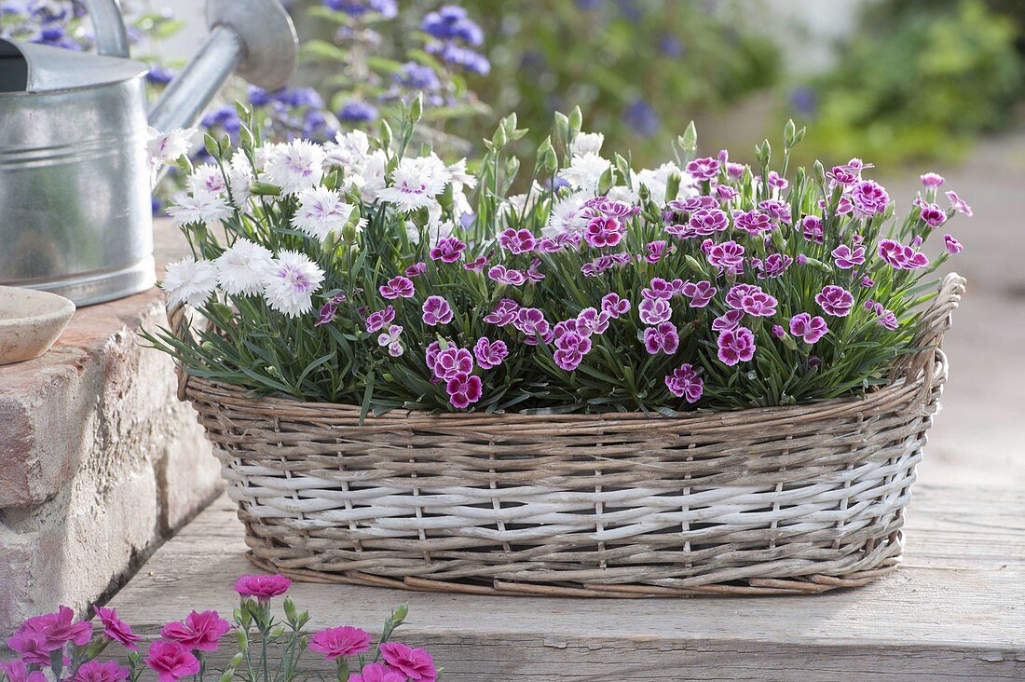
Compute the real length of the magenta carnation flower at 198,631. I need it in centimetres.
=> 4.1 cm
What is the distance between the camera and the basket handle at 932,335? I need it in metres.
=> 1.065 m
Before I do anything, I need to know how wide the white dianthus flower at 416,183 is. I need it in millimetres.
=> 44 mm
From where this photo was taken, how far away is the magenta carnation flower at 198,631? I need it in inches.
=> 38.9 in
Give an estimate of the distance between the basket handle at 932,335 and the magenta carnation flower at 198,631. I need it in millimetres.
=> 481 mm
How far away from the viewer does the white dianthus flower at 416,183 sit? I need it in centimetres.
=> 106.0 cm
